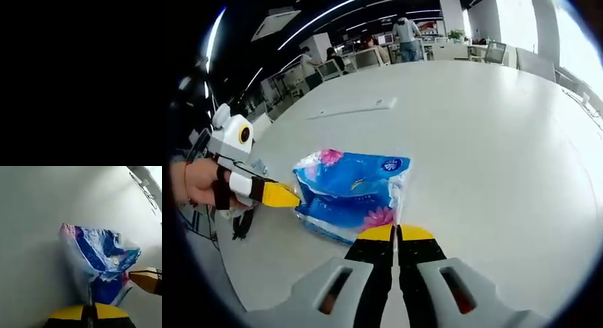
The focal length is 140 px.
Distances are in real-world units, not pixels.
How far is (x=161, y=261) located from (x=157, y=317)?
10.38 inches

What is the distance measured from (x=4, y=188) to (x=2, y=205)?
28mm

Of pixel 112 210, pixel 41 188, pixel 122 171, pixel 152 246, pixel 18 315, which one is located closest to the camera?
pixel 18 315

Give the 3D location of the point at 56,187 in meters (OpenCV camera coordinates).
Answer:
(-0.043, -0.098, 0.215)

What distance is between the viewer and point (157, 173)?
1860 mm

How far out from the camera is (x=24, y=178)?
174mm

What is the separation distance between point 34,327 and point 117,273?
0.10m

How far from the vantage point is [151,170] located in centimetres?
192.5

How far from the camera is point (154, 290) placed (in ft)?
0.61

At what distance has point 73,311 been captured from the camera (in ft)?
0.31

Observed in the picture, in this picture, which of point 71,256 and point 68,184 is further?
point 68,184

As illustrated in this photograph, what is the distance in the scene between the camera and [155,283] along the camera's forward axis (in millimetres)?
186

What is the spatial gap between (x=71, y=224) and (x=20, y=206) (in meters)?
0.08

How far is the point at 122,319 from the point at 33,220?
0.456ft

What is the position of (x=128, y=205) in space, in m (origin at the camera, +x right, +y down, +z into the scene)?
(0.168, -0.150, 0.458)

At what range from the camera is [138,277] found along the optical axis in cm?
20.2

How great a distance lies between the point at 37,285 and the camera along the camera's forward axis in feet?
0.42

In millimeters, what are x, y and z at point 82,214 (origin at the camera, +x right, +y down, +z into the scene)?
(3, -56, 233)

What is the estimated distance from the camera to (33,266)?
13.3 centimetres

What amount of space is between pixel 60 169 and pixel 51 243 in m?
0.18

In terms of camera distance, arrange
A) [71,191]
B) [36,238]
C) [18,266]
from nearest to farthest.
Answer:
[18,266] → [36,238] → [71,191]

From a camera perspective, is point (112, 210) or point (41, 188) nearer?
point (41, 188)

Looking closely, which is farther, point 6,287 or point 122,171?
point 122,171
